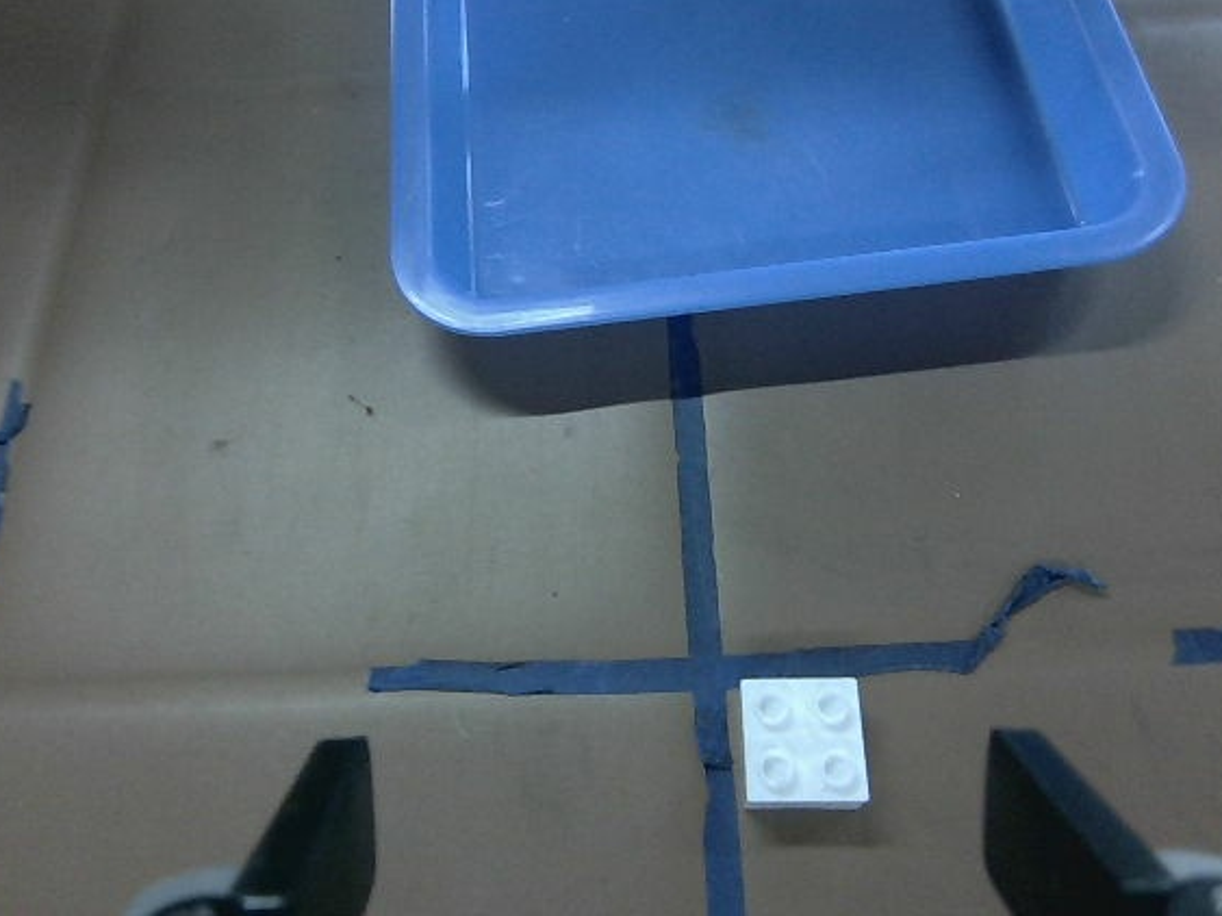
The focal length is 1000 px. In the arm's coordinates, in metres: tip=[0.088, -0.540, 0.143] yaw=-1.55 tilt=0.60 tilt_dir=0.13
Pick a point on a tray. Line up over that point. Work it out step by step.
Tray: at (689, 92)
Where the gripper would land: (687, 839)
Error right in the image ≈ 0.017 m
Error up in the image ≈ 0.271 m
Image right, in the arm's axes = (cos(yaw), sin(yaw)) = (cos(-1.55), sin(-1.55)) = (0.021, -1.000)
Image up, in the arm's axes = (-sin(yaw), cos(yaw)) = (1.000, 0.021)
Move = error right × image right + error up × image up = 0.017 × (0.021, -1.000) + 0.271 × (1.000, 0.021) = (0.271, -0.011) m
Target = tip + move = (0.088, -0.540) + (0.271, -0.011) = (0.359, -0.551) m
Length of the move = √(0.271² + (-0.011)²) = 0.271 m
Lined up already (within 0.02 m)? 0.271 ≥ 0.02, so no
